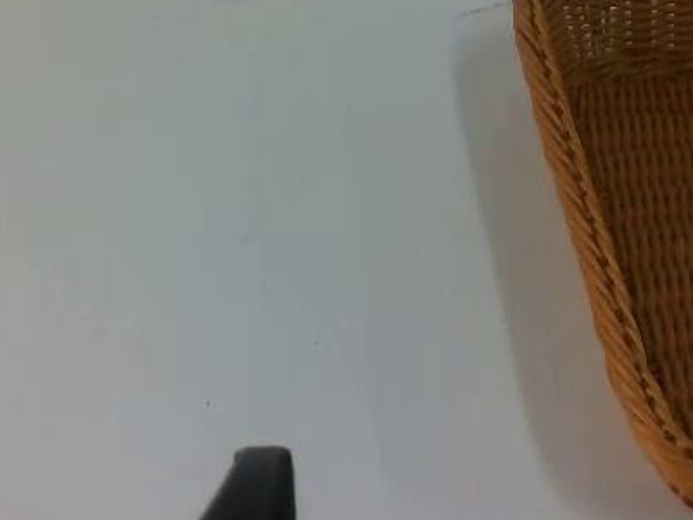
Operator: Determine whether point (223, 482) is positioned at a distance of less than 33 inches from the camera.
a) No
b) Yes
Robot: b)
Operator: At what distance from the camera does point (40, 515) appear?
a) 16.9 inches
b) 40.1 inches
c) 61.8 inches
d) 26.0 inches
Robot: a)
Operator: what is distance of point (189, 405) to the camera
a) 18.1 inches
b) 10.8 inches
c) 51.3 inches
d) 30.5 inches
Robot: a)
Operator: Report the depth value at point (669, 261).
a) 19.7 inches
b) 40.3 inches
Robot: a)
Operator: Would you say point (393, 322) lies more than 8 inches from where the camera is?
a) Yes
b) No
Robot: a)
